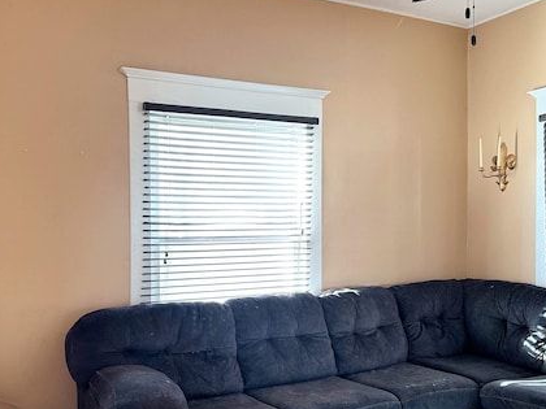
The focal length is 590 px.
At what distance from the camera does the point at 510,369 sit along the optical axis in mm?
3700

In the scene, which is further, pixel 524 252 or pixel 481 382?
pixel 524 252

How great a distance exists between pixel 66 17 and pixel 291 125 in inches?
59.8

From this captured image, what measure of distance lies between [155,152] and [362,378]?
1.80m

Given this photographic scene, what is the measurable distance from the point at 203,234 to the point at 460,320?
77.3 inches

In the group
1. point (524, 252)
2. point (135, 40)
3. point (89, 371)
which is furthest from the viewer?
point (524, 252)

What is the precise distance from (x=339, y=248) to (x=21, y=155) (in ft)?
7.07

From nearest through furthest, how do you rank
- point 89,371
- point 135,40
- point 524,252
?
1. point 89,371
2. point 135,40
3. point 524,252

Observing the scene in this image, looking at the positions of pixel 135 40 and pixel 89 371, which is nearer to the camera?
pixel 89 371

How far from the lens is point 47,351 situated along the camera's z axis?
3.15 metres

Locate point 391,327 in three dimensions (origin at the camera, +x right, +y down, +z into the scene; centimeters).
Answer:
(78, 81, 390)

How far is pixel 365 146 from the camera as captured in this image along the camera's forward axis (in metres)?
4.29

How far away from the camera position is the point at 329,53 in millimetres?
4143

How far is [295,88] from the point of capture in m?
3.95

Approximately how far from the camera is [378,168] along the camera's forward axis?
435 centimetres

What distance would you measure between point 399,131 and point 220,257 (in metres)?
1.73

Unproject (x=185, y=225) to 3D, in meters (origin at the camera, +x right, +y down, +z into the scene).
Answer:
(-0.53, 0.13, 3.54)

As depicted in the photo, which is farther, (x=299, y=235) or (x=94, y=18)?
(x=299, y=235)

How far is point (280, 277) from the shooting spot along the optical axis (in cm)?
389

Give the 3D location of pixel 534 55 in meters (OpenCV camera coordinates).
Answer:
(1.82, -1.04, 4.29)

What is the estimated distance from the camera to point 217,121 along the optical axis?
3.67 meters

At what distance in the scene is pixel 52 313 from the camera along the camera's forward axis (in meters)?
3.17

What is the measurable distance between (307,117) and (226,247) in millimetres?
1038
